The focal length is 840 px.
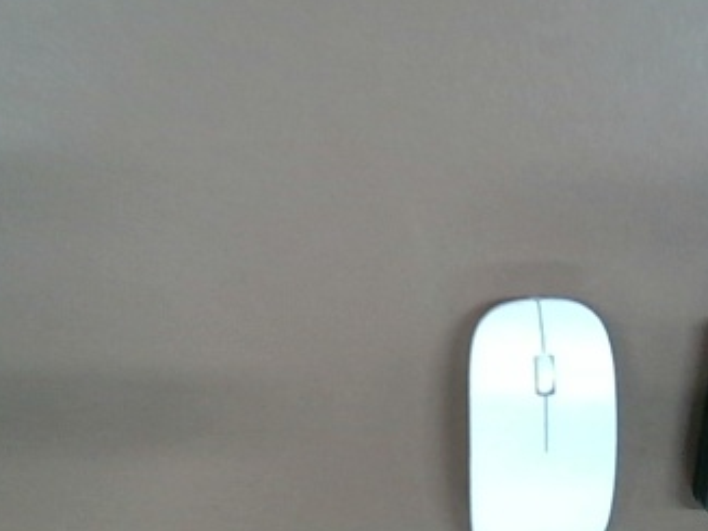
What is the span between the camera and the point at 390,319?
1.081 feet

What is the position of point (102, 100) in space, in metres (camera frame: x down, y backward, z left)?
(-0.059, -0.314, 0.091)

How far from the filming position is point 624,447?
34.0 centimetres

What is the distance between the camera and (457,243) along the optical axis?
0.324m

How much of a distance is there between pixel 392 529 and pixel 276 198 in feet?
0.478

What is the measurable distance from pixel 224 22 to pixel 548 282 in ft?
0.510

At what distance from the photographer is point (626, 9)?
307 millimetres

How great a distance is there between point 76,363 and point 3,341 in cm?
2.9

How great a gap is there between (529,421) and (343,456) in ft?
0.257

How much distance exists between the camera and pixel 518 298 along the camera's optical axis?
1.076 feet

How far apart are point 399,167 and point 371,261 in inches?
1.46

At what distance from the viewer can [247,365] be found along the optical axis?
332 mm

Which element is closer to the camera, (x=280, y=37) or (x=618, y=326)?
(x=280, y=37)

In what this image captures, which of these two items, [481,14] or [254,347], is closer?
[481,14]

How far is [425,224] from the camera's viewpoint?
32.2 cm

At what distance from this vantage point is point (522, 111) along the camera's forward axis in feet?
1.031

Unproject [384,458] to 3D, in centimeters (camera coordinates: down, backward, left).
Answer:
(7.9, -34.0, -1.3)

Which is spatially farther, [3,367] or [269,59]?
[3,367]

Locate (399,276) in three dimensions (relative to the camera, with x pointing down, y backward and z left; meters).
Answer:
(0.004, -0.326, -0.018)

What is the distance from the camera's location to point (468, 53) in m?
0.311
